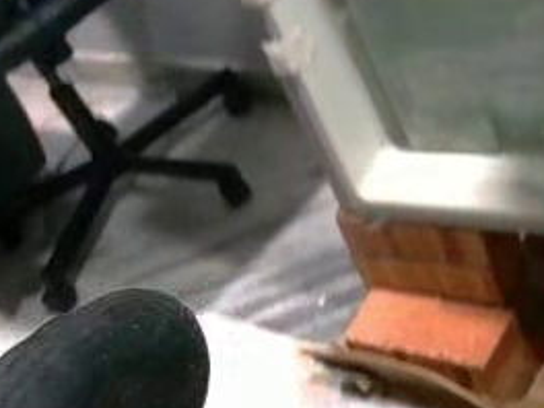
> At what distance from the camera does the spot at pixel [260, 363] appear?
45.5 inches
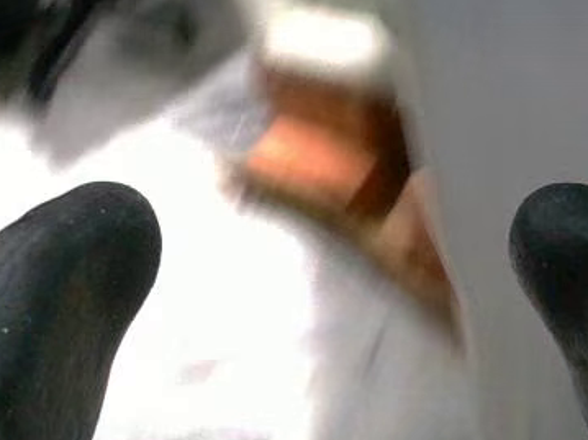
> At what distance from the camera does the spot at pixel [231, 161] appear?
43.8 inches
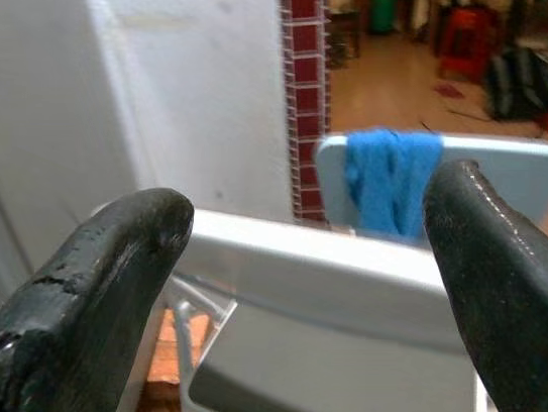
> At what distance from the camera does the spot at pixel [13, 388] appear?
2.3 inches
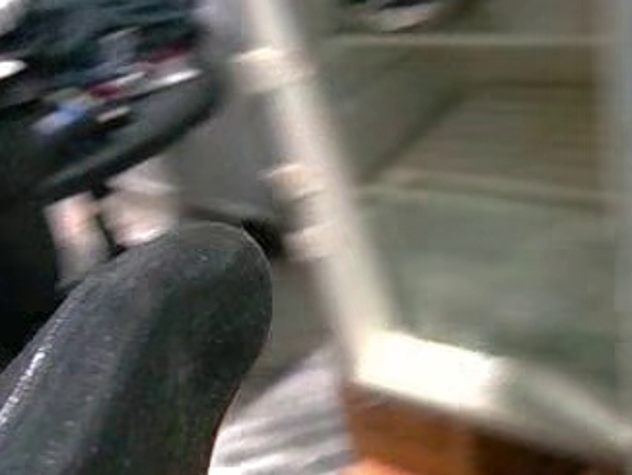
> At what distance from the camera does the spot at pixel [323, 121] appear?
33.5 inches
